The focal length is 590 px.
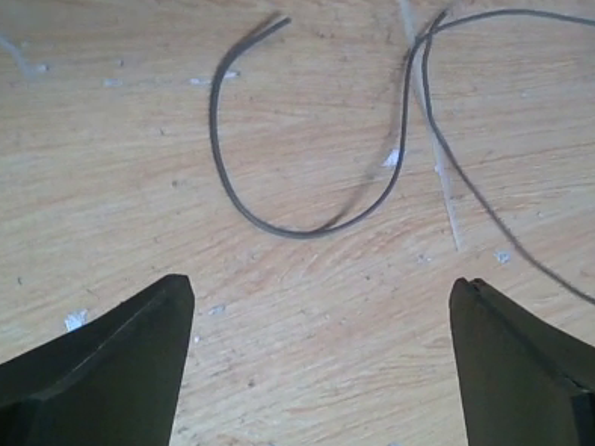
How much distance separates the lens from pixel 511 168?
382mm

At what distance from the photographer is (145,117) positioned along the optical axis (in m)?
0.249

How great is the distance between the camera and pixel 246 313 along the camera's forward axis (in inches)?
11.19

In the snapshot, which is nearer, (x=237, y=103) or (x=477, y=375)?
(x=477, y=375)

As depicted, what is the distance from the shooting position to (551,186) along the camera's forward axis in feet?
1.342

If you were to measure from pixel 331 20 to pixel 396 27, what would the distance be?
0.143 feet

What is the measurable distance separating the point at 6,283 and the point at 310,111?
0.155 metres

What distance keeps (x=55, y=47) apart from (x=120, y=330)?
0.162 metres

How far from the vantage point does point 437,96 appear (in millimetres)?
340

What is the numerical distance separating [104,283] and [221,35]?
11.9 centimetres

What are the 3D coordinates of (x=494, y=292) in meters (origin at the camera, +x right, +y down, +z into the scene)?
(0.043, 0.015, 0.128)

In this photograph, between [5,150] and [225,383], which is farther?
[225,383]

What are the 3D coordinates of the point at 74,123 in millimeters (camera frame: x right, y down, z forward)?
(-87, -39, 234)

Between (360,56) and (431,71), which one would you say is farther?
(431,71)

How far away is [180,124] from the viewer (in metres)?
0.257

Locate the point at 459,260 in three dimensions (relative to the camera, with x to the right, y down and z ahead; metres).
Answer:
(0.101, 0.023, 0.362)

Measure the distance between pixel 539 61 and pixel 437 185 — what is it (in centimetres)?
12.5

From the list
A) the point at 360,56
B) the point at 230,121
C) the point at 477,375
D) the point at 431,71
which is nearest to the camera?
the point at 477,375

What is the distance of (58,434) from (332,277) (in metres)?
0.239

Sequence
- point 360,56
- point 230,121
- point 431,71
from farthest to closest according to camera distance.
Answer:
1. point 431,71
2. point 360,56
3. point 230,121

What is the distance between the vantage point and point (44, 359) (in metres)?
0.092

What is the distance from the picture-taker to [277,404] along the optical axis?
0.298 metres

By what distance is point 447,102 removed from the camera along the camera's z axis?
13.60 inches
